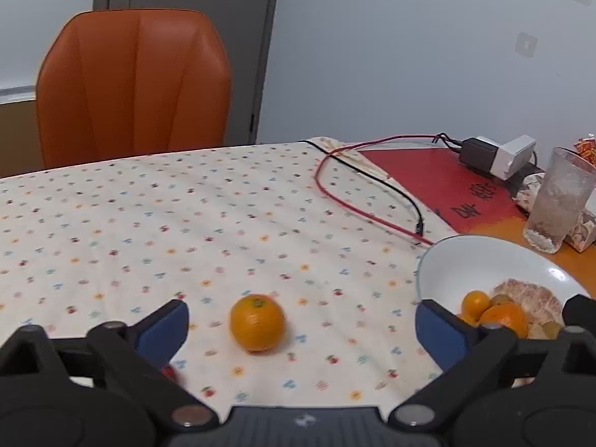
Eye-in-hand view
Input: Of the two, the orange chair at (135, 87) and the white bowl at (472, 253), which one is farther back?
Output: The orange chair
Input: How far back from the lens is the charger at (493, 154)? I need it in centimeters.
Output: 58 cm
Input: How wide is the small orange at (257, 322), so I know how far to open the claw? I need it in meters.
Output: 0.04 m
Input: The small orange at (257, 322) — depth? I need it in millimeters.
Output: 242 mm
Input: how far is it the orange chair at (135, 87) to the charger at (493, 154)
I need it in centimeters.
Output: 82 cm
